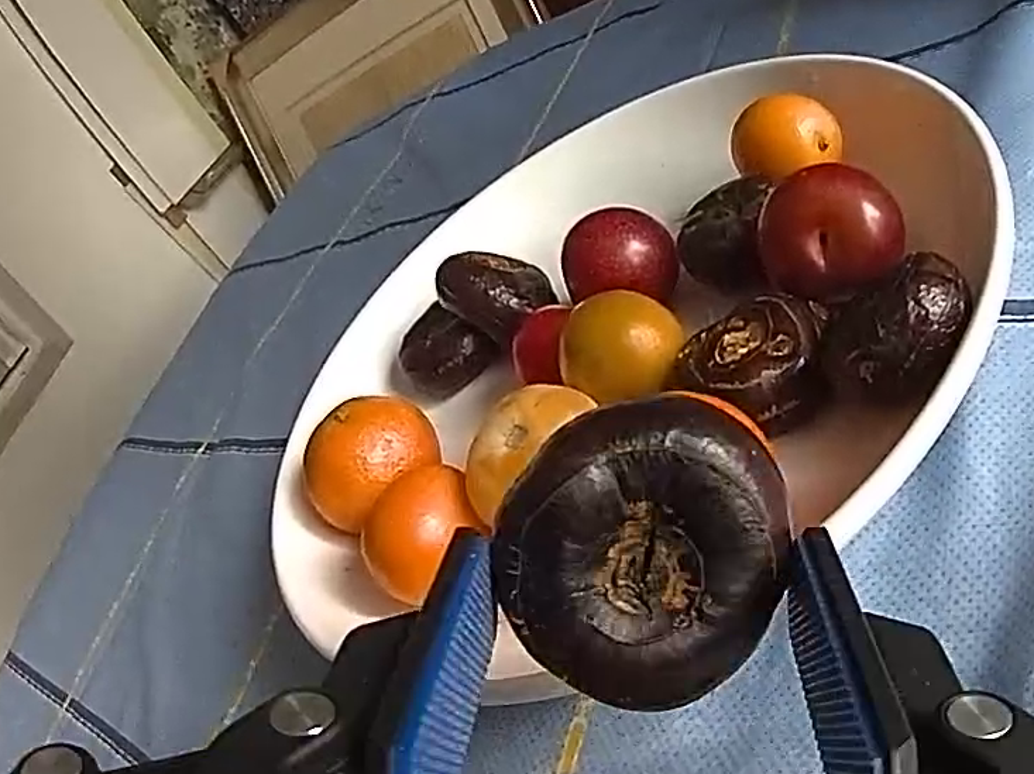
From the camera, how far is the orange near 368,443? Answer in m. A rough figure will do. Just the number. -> 0.26
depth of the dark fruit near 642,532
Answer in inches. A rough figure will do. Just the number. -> 5
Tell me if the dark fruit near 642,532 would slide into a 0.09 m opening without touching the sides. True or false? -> True
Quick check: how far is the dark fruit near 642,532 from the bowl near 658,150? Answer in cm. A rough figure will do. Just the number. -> 25
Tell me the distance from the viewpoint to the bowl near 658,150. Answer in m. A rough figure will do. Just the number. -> 0.35
